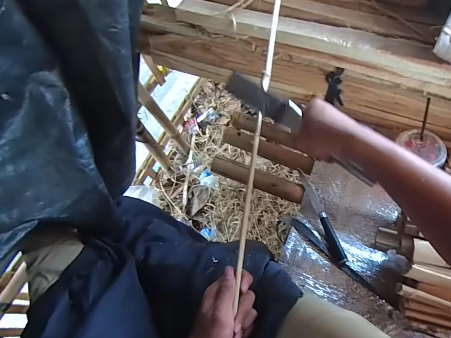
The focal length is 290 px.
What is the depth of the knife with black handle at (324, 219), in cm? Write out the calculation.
Endpoints: (299, 170), (342, 265)
True span ≈ 22.6 cm
Span in the image = √((342 − 299)² + (265 − 170)²) = 104 px
Distance from the camera = focal length × true span / span in the image = 290 × 22.6 / 104 = 63.0 cm
